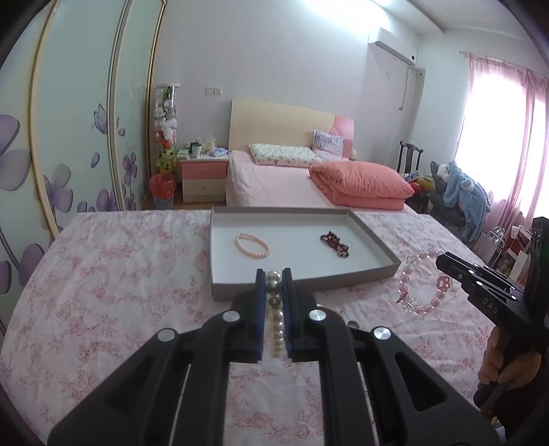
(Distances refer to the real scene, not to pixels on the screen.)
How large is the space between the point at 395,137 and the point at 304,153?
176.8cm

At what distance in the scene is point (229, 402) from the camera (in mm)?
149

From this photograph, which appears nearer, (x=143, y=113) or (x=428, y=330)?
(x=428, y=330)

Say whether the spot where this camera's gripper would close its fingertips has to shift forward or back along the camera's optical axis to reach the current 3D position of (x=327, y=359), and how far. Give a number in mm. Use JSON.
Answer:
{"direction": "back", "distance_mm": 78}

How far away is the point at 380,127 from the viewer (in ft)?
8.13

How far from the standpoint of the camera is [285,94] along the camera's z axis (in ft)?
6.51

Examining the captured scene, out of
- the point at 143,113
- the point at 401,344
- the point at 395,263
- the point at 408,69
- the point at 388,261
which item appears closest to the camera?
the point at 401,344

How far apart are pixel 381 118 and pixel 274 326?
3.14 metres

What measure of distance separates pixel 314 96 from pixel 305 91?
5.20 inches

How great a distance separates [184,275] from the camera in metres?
0.29

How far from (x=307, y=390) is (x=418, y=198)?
2624 mm

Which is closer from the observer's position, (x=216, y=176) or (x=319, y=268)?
(x=319, y=268)

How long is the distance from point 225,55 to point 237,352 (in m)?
2.38

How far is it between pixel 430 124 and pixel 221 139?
9.402 feet

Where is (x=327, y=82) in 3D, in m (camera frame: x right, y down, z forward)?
(0.628, -1.650, 1.994)

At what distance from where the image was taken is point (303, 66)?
72.48 inches

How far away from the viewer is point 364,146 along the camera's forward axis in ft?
8.46

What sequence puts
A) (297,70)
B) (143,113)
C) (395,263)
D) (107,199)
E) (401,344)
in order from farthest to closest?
1. (297,70)
2. (143,113)
3. (107,199)
4. (395,263)
5. (401,344)

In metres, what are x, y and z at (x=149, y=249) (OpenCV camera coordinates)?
(-0.218, 0.045, 0.321)

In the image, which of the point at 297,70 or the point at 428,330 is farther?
the point at 297,70

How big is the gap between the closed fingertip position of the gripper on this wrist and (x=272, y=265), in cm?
21.1

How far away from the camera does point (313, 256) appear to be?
0.37 m

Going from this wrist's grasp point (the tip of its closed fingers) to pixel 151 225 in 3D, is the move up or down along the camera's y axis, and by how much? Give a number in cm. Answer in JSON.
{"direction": "up", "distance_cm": 3.1}

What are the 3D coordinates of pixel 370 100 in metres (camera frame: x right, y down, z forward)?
(1.279, -1.636, 2.220)

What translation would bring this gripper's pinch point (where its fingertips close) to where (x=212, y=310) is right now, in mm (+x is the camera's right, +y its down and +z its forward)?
(-79, 77, 117)

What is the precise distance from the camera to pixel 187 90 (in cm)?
169.0

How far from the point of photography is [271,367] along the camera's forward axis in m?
0.19
